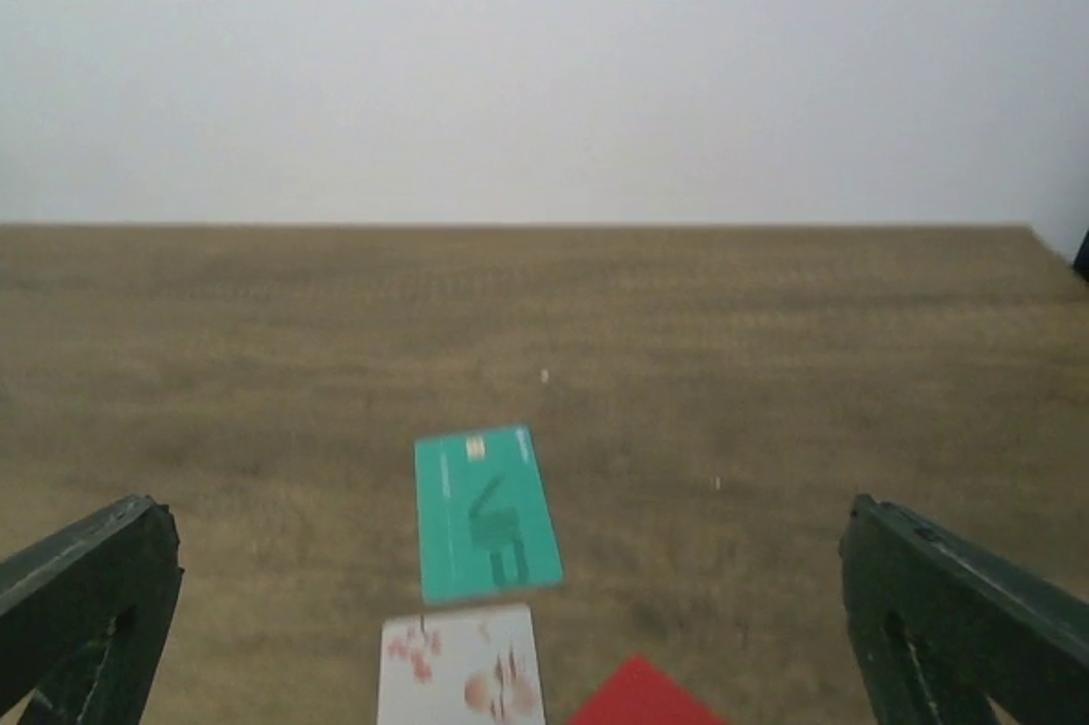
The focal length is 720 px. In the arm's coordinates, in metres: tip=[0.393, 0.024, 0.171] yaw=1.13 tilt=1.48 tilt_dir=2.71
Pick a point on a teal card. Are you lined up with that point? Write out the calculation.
Teal card: at (487, 531)
Where the gripper would land, going straight down: below the image
Offset right in the image ~ -0.019 m
Offset up in the image ~ 0.138 m
Image right, in the arm's axes = (cos(yaw), sin(yaw)) = (cos(1.13), sin(1.13)) = (0.427, 0.904)
Image up, in the arm's axes = (-sin(yaw), cos(yaw)) = (-0.904, 0.427)
Move = offset right * image right + offset up * image up = -0.019 * (0.427, 0.904) + 0.138 * (-0.904, 0.427) = (-0.133, 0.042) m
New position = tip + move = (0.393, 0.024) + (-0.133, 0.042) = (0.260, 0.066) m
Length of the move = sqrt((-0.133)**2 + 0.042**2) = 0.139 m
Lined up (within 0.02 m)? 0.139 >= 0.02, so no
